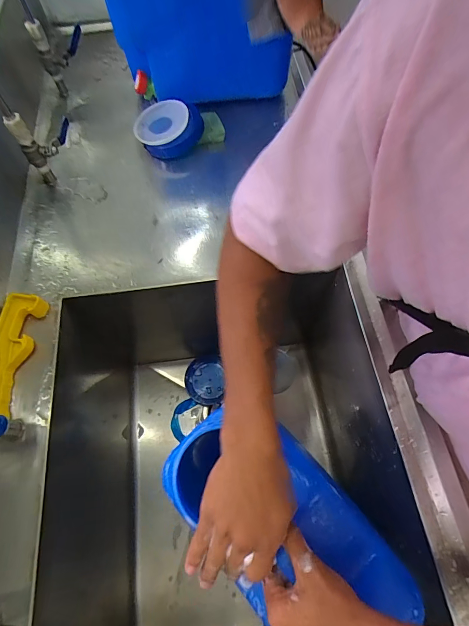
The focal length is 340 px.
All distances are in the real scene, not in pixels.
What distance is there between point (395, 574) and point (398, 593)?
16 millimetres

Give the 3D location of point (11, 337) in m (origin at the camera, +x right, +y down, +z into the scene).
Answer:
(-0.334, 0.036, 0.513)

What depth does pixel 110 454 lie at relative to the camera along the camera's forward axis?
0.829m

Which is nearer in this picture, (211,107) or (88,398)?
(211,107)

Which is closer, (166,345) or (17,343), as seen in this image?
(17,343)

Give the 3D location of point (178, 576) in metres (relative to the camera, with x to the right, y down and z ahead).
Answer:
(-0.117, 0.553, 0.718)

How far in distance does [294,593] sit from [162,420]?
56.7 cm

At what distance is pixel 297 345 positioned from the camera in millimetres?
899

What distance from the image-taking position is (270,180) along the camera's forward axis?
0.880ft

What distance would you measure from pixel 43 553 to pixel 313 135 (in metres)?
0.890

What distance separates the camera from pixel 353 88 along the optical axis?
17.8 cm

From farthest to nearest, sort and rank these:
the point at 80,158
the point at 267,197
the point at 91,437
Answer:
the point at 91,437
the point at 80,158
the point at 267,197

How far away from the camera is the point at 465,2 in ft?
0.425

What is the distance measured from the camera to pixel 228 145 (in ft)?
2.343

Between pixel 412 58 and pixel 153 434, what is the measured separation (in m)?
0.831

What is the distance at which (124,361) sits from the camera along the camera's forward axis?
2.798ft

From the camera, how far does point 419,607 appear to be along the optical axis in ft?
1.212

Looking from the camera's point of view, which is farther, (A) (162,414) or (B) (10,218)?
(A) (162,414)

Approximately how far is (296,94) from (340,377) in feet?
2.143

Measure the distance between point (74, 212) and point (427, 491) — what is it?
69.5 cm

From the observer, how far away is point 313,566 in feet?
1.072

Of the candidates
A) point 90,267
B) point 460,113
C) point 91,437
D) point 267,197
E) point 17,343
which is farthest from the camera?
point 91,437

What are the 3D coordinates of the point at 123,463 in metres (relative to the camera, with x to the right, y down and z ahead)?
(-0.272, 0.367, 0.838)
